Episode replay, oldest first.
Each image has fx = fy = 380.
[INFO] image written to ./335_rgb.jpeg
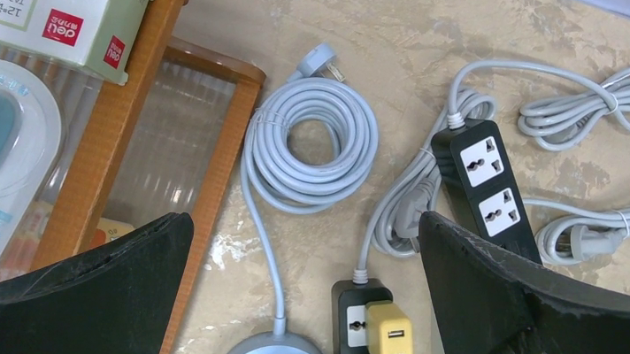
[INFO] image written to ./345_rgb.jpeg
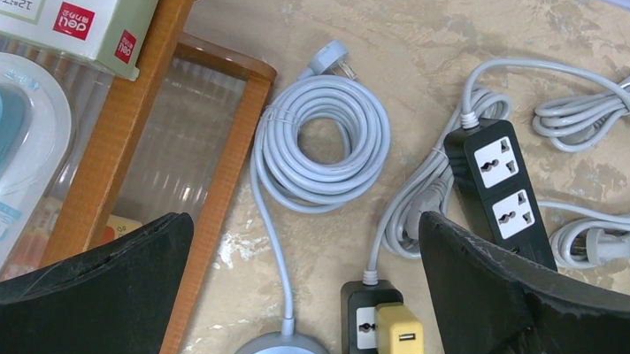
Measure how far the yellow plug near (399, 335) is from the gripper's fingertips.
17.5 cm
